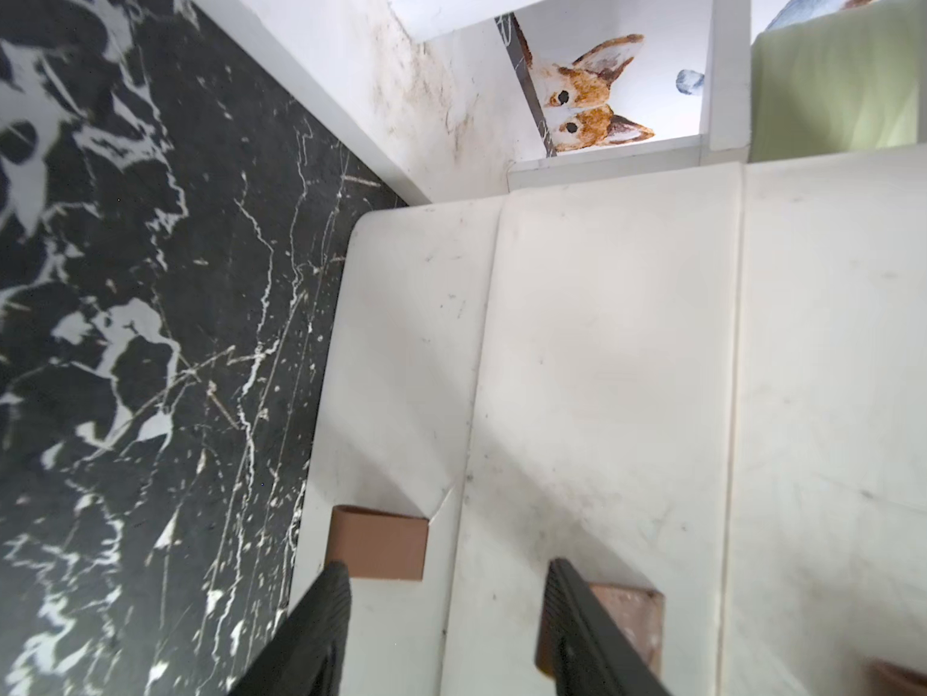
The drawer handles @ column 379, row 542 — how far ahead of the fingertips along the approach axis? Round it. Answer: 0.04 m
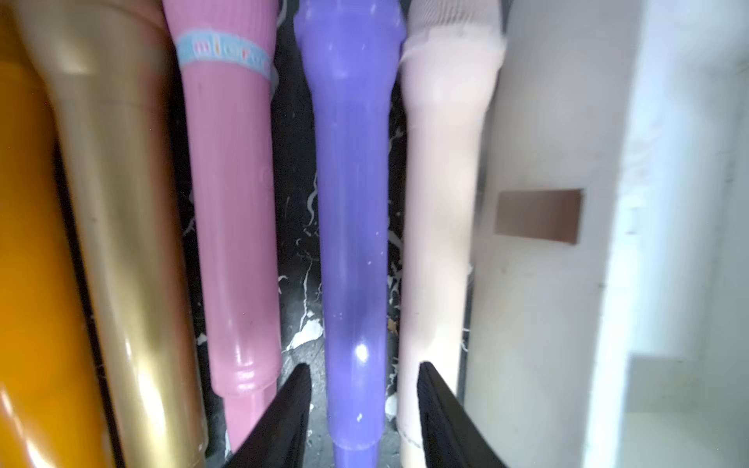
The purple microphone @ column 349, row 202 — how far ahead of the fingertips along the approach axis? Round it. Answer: 0.05 m
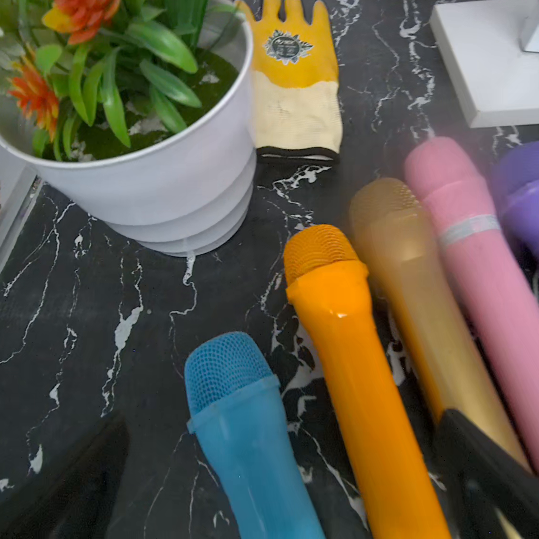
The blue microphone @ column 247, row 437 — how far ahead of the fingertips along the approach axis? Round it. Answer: 0.03 m
